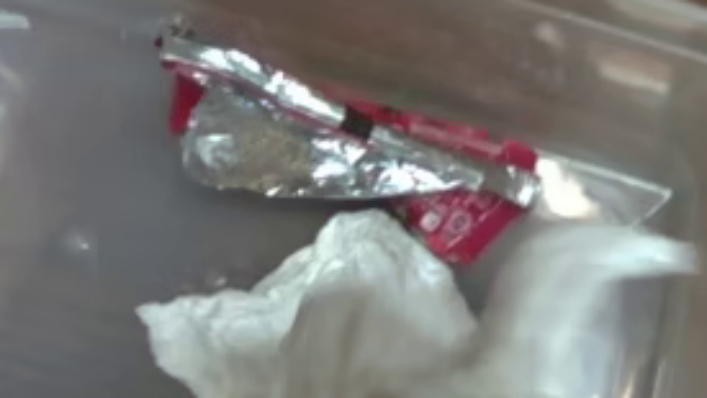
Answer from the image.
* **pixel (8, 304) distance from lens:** 30.4 centimetres
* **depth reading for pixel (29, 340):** 30.0 centimetres
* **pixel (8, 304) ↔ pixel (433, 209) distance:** 14.8 centimetres
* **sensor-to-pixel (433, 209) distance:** 28.4 centimetres
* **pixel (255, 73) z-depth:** 26.5 centimetres
